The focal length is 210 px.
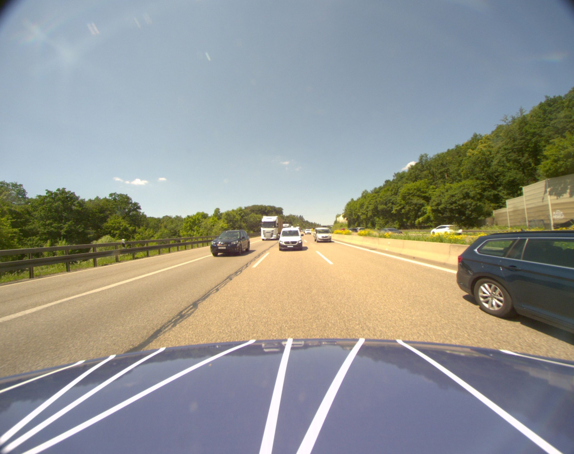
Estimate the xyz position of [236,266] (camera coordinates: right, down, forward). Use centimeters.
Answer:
(-241, 193, 1029)

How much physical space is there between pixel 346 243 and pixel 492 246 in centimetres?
2024

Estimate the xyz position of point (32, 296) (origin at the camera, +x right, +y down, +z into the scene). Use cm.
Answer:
(-734, 200, 622)

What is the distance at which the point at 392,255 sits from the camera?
12.5 metres

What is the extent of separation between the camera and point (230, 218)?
182ft

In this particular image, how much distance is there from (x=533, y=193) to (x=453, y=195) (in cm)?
1119

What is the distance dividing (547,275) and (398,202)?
56.5 m

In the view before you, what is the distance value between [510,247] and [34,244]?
66.2 meters

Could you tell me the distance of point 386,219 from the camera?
64.1 meters

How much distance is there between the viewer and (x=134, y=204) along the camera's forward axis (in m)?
74.6

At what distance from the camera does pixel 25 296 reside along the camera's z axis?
6.08 m

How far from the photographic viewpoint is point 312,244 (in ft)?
78.6

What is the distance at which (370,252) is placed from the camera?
1471 centimetres

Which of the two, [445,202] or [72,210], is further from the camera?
[72,210]

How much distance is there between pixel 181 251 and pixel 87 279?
465 inches

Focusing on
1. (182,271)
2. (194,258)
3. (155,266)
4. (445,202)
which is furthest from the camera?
(445,202)

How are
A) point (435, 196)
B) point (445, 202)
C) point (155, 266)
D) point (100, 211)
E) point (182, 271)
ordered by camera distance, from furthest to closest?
point (100, 211), point (435, 196), point (445, 202), point (155, 266), point (182, 271)

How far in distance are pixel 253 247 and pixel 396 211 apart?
152 ft

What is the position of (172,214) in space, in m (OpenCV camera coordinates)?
(-41.50, -4.26, 78.19)

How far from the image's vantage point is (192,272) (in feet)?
29.6

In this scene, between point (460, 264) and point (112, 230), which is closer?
point (460, 264)

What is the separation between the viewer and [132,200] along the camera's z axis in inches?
3006

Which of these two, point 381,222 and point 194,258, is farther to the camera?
point 381,222
